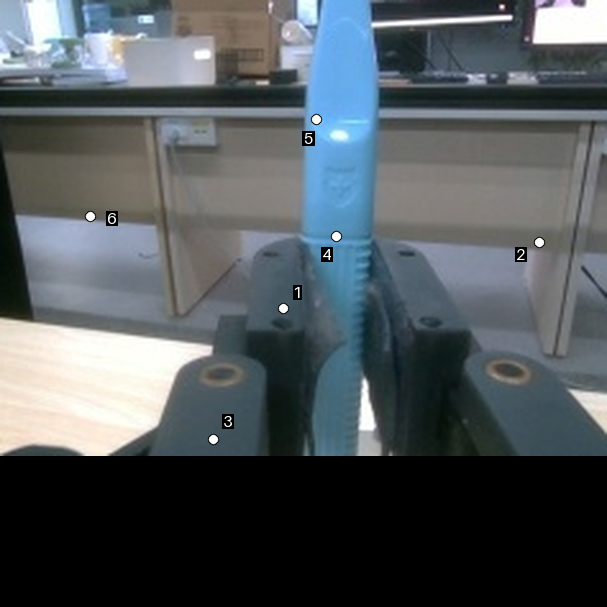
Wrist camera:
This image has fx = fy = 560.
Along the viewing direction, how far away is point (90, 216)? That's 1794 millimeters.
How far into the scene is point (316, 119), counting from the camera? Roughly 94 millimeters.
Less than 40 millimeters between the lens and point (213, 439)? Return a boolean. False
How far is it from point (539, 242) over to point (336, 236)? approx 1568 millimeters
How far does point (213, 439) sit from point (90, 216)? 1867 millimeters or so.
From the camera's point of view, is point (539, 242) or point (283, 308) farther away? Point (539, 242) is the farther one.
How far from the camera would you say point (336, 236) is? It's about 96 millimeters away.
